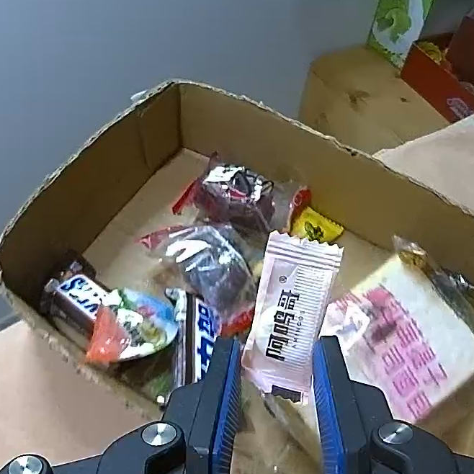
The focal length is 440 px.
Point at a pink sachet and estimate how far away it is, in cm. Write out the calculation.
Position in the image: (293, 312)
Endpoints: (269, 394), (307, 239)
Size in the image = √((307 − 269)² + (394 − 239)²) = 160 px
Physical size ≈ 4.5 cm
Distance from the camera = focal length × physical size / size in the image = 440 × 4.5 / 160 = 12.4 cm
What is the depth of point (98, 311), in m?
0.202
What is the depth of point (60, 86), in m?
0.518
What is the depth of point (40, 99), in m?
0.513
